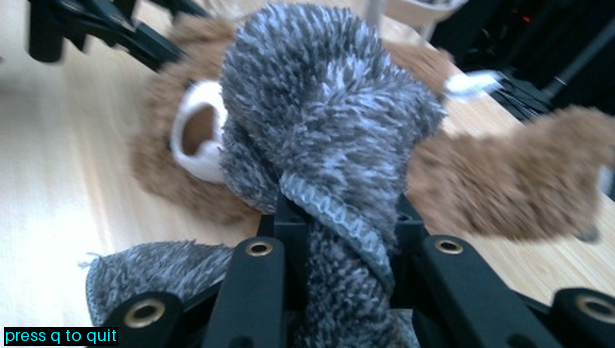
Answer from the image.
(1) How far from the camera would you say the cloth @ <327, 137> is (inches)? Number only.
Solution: 3.1
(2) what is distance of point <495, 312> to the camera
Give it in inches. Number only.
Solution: 2.1
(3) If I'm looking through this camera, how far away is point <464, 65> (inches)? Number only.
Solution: 65.1
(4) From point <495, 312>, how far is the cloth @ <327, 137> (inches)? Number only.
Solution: 2.0
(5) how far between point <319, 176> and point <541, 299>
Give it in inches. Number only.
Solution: 12.1
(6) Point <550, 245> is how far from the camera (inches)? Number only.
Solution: 12.5
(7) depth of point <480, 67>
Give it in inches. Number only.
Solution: 67.5
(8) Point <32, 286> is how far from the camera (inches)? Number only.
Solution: 7.8
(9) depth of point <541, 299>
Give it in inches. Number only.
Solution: 10.9
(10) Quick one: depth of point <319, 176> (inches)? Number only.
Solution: 3.1
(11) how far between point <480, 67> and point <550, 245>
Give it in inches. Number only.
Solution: 66.8
